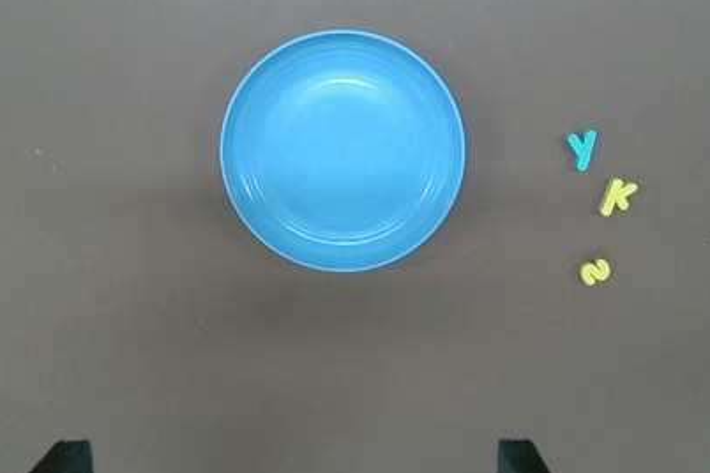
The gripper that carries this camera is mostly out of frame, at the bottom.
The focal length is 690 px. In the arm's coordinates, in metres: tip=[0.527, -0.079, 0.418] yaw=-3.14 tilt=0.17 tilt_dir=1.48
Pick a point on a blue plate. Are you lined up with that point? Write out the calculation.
Blue plate: pixel (345, 152)
Where the gripper would land: (336, 144)
Gap right in the picture ≈ 0.007 m
Gap up in the picture ≈ -0.008 m
Picture right, in the arm's axes = (cos(yaw), sin(yaw)) = (cos(-3.14), sin(-3.14)) = (-1.000, -0.002)
Picture up, in the arm's axes = (-sin(yaw), cos(yaw)) = (0.002, -1.000)
Move = gap right · picture right + gap up · picture up = 0.007 · (-1.000, -0.002) + (-0.008) · (0.002, -1.000) = (-0.007, 0.008) m
Target = tip + move = (0.527, -0.079) + (-0.007, 0.008) = (0.520, -0.071) m
Distance to move = √((-0.007)² + 0.008²) = 0.011 m
Lined up (within 0.02 m)? 0.011 < 0.02, so yes
